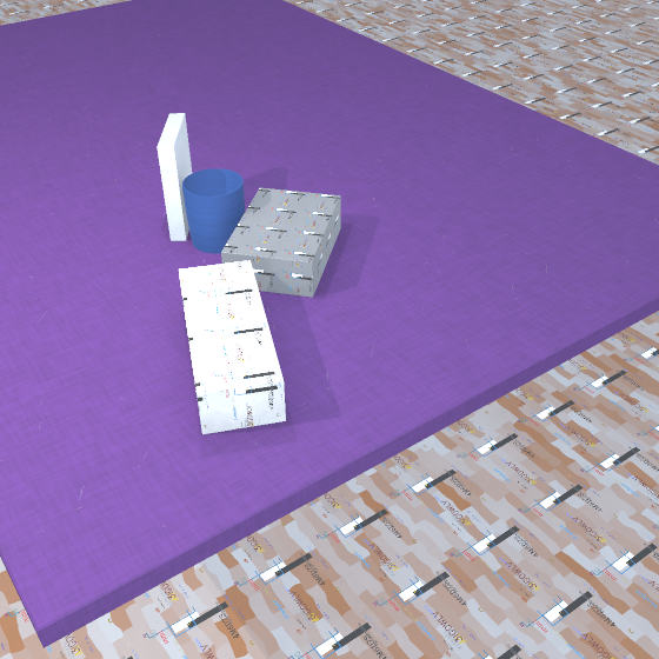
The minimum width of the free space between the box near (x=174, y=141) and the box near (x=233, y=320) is 16.9 centimeters.
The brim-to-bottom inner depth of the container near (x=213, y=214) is 9.2 centimeters.
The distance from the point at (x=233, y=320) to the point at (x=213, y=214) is 24.6 centimeters.
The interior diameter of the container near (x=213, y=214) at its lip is 8.2 centimeters.
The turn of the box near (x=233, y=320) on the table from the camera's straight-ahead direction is 12 degrees.
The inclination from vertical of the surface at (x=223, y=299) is 90 degrees.
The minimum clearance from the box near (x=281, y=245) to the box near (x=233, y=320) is 1.7 centimeters.
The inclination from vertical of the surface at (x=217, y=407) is 0 degrees.
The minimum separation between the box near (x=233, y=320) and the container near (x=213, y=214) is 11.9 centimeters.
